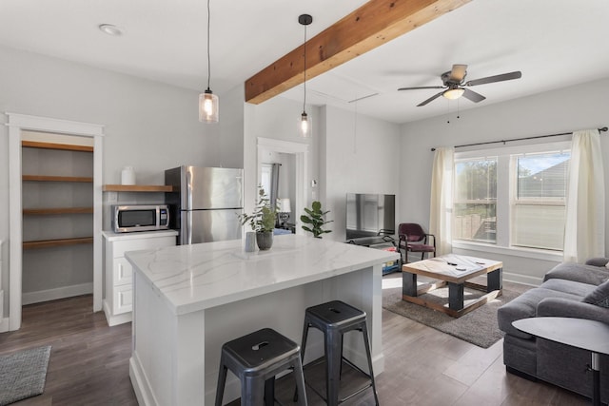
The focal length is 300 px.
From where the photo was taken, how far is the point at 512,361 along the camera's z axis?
2.25m

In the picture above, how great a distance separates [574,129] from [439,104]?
1838 mm

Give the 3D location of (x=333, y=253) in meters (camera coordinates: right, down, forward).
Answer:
(0.21, 0.37, 2.16)

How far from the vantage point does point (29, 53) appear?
3113 millimetres

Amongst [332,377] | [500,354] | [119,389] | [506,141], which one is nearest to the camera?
[332,377]

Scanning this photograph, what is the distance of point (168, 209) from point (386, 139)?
437 centimetres

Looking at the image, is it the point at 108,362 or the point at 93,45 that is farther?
the point at 93,45

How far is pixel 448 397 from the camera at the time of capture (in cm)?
197

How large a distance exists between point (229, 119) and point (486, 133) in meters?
4.21

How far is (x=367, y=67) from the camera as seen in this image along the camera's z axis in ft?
11.7

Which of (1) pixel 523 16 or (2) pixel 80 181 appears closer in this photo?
(1) pixel 523 16

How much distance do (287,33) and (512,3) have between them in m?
1.85

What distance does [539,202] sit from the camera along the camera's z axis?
15.2 feet

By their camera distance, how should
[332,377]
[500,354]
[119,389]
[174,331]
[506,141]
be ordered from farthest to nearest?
[506,141], [500,354], [119,389], [332,377], [174,331]

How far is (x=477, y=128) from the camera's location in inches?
203

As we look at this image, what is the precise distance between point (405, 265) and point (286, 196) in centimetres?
444

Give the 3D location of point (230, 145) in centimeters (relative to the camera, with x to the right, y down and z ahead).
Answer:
(-103, -81, 416)

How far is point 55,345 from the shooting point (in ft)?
8.68

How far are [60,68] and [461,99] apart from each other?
17.6ft

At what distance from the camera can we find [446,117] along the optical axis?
5.56m

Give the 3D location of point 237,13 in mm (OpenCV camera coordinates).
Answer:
(-553, -1562, 2463)

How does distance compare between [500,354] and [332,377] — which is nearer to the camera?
[332,377]

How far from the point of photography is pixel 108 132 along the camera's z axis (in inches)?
139
